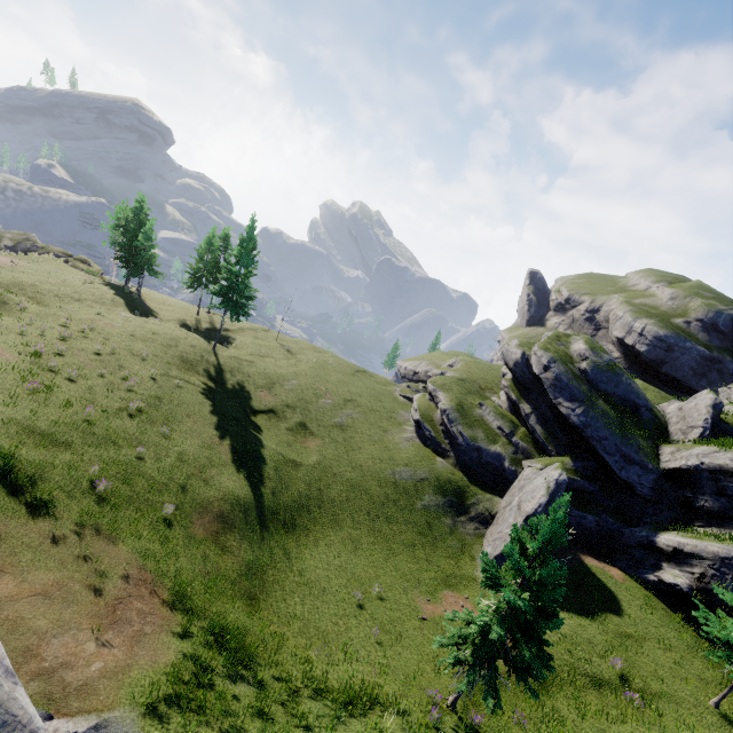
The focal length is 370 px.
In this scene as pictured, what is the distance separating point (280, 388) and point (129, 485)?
21.6m

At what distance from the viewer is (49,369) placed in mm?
23719

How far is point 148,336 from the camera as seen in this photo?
119 ft

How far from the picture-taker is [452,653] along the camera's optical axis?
600 inches

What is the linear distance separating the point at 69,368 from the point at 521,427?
3786cm

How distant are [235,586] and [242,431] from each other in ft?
44.1

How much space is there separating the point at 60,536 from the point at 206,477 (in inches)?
377

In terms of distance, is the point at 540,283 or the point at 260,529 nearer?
the point at 260,529

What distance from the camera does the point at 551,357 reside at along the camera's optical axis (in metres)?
34.0

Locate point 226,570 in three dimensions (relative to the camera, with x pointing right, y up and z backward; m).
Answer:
(-7.39, -10.77, -19.31)

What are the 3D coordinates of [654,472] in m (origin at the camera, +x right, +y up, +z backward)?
(21.39, -7.87, -27.22)

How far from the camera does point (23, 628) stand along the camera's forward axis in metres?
10.6

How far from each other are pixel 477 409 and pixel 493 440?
4.03 m

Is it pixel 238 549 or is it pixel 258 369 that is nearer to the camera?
pixel 238 549

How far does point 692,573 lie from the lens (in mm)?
22984

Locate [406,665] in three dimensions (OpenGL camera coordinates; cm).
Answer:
(192, -1458, -1784)

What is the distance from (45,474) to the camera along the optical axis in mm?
15844

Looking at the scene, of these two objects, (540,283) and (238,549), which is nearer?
(238,549)

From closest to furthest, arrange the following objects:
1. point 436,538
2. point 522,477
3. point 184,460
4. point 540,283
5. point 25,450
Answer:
point 25,450, point 184,460, point 436,538, point 522,477, point 540,283

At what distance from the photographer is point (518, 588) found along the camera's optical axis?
14.3m

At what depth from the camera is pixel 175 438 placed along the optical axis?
25.2m

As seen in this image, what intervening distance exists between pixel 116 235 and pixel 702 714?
248ft

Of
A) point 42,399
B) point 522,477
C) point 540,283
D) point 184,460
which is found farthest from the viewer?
point 540,283
